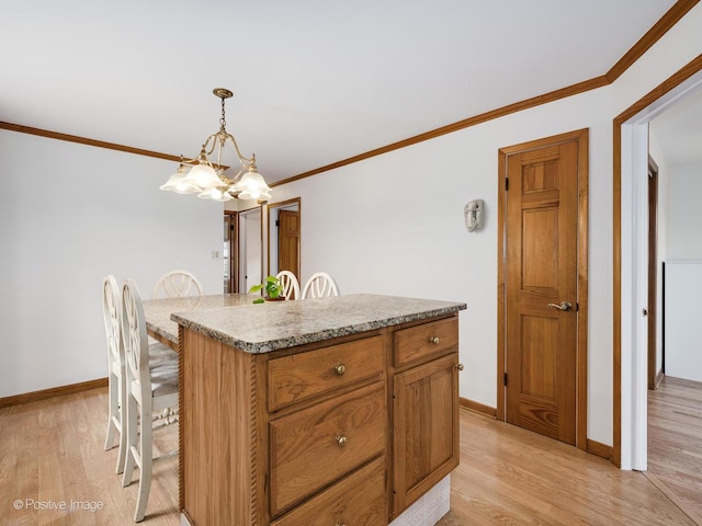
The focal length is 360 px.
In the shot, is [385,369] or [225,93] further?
[225,93]

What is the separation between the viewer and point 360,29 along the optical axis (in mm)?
1739

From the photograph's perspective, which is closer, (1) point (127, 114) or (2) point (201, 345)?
(2) point (201, 345)

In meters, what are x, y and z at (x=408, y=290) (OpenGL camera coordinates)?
(0.53, -0.26, -3.31)

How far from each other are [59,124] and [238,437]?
3.29 m

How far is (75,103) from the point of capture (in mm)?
2568

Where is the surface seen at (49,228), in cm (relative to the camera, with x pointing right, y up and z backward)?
(-267, 31, -316)

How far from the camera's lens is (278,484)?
3.32 ft

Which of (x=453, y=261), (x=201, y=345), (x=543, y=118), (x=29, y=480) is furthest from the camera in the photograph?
(x=453, y=261)

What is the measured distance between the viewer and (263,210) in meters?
5.25

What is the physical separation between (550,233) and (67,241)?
4.01m

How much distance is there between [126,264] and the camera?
3566 mm

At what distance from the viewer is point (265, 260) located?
5305mm

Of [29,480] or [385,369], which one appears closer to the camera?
[385,369]

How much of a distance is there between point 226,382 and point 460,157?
2.53 m

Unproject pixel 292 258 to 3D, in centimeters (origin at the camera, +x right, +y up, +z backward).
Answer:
(-88, 7, -532)

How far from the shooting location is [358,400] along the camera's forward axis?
1220 millimetres

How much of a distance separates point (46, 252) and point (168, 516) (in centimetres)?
266

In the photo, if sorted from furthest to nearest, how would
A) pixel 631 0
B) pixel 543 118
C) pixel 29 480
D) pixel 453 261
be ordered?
pixel 453 261, pixel 543 118, pixel 29 480, pixel 631 0

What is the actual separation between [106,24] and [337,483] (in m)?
2.23

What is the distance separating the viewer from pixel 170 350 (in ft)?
7.35

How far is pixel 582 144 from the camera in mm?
2244

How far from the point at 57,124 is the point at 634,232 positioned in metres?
4.27
